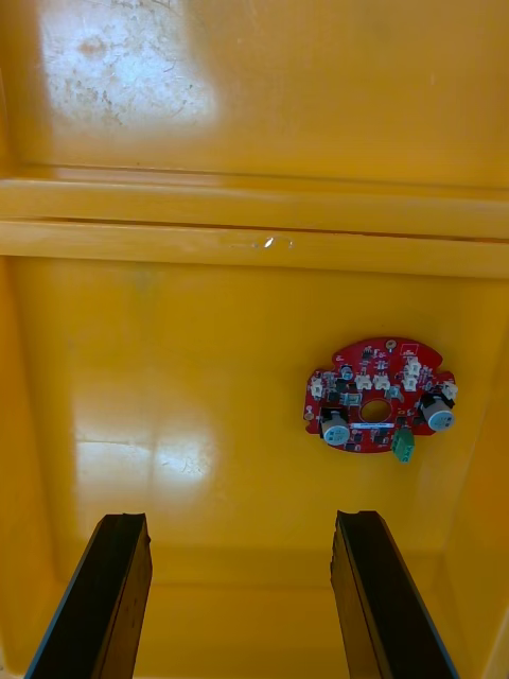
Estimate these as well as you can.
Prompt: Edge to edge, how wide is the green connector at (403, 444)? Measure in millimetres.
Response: 15

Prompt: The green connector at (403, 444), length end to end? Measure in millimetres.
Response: 21

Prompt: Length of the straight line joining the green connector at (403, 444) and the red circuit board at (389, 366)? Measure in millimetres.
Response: 56

